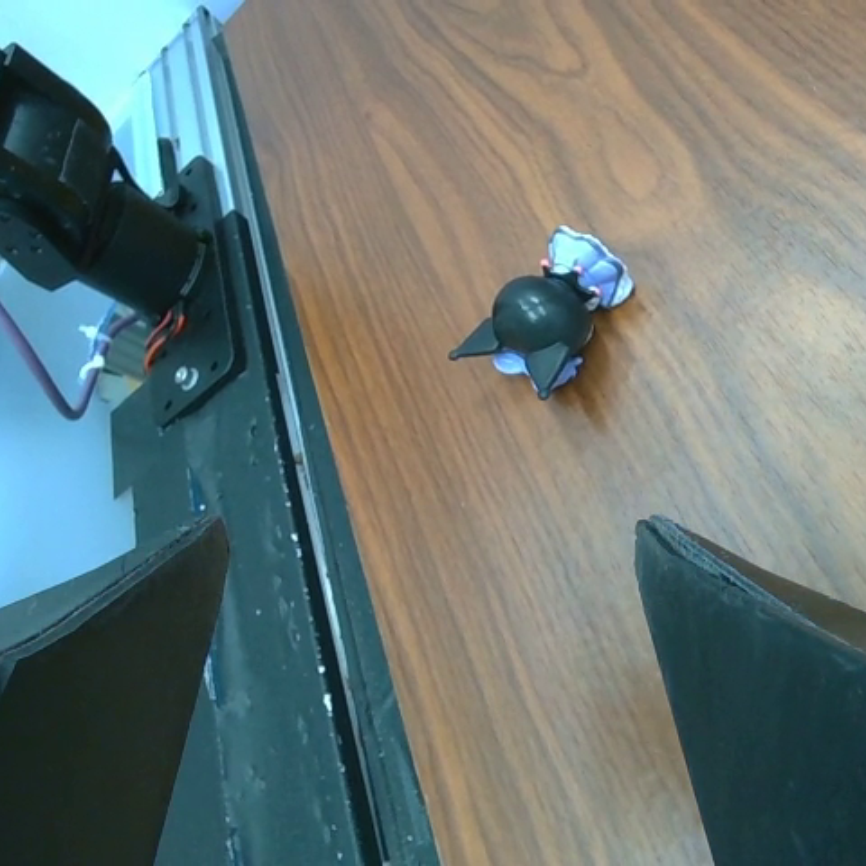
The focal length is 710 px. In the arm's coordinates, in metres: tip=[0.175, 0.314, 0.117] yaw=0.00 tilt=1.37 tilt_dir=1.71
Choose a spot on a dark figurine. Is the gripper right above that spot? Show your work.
Dark figurine: pixel (536, 332)
Going straight down, the gripper lands at: (617, 616)
Gap right in the image ≈ -0.005 m
Gap up in the image ≈ 0.092 m
Image right, in the arm's axes = (cos(yaw), sin(yaw)) = (cos(0.00), sin(0.00)) = (1.000, 0.000)
Image up, in the arm's axes = (-sin(yaw), cos(yaw)) = (0.000, 1.000)
Move = gap right · image right + gap up · image up = -0.005 · (1.000, 0.000) + 0.092 · (0.000, 1.000) = (-0.005, 0.092) m
New position = tip + move = (0.175, 0.314) + (-0.005, 0.092) = (0.170, 0.406) m
Length of the move = √((-0.005)² + 0.092²) = 0.092 m
Lined up (within 0.02 m)? 0.092 ≥ 0.02, so no
